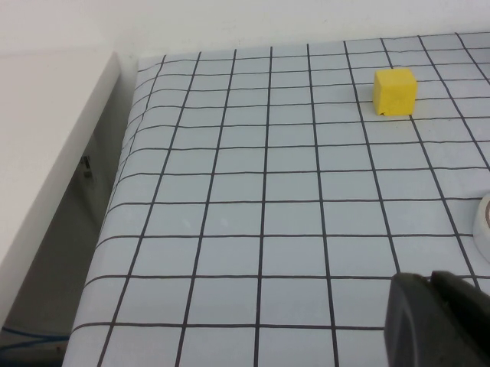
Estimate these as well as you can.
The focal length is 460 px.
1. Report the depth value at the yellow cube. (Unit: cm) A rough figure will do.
47 centimetres
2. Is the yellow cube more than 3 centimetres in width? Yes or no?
Yes
